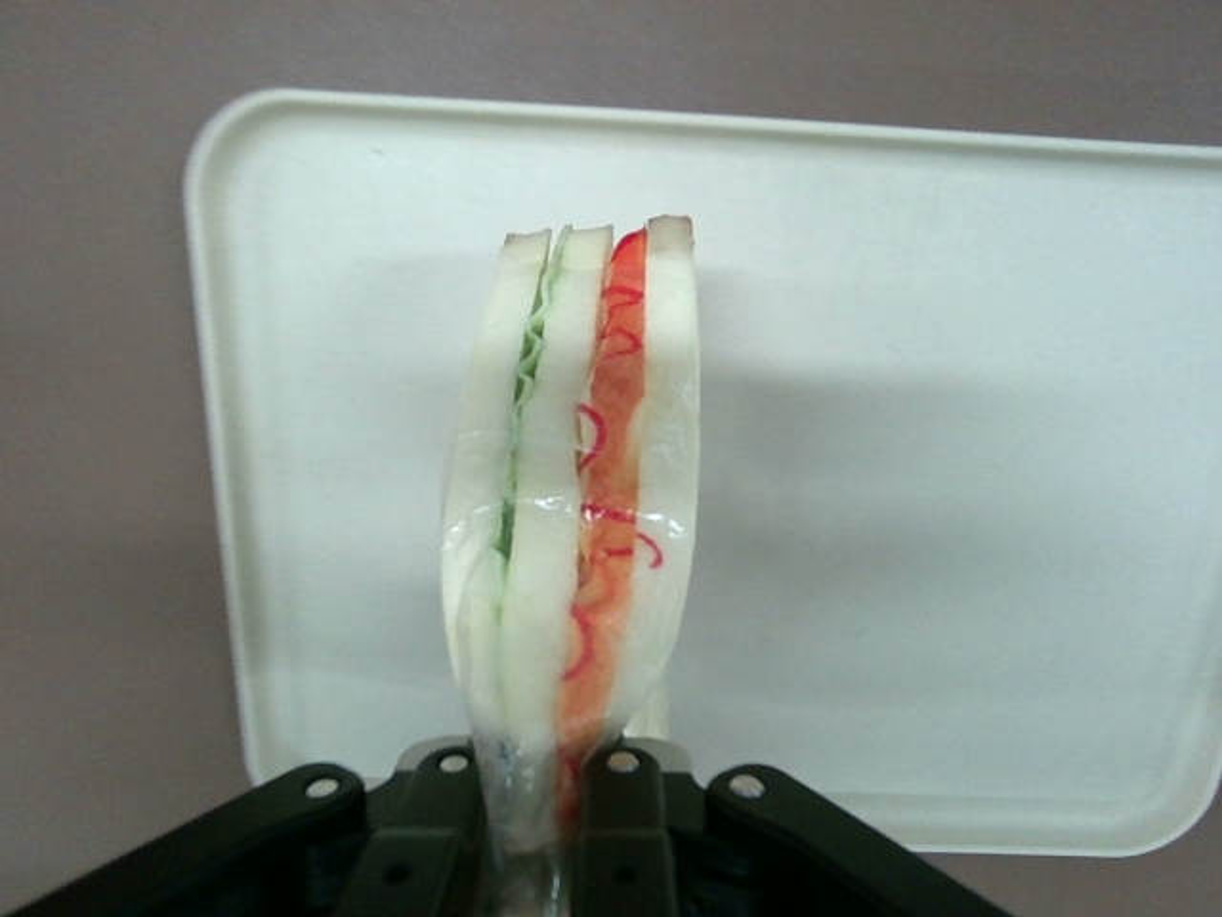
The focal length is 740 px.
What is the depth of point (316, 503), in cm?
26.3
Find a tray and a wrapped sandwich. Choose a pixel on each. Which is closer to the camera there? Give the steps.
Tray: pixel (955, 423), depth ~ 25.6 cm
Wrapped sandwich: pixel (575, 518), depth ~ 12.8 cm
Depths: 12.8 < 25.6
Closer to the camera: wrapped sandwich
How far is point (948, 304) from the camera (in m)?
0.245
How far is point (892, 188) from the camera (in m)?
0.234
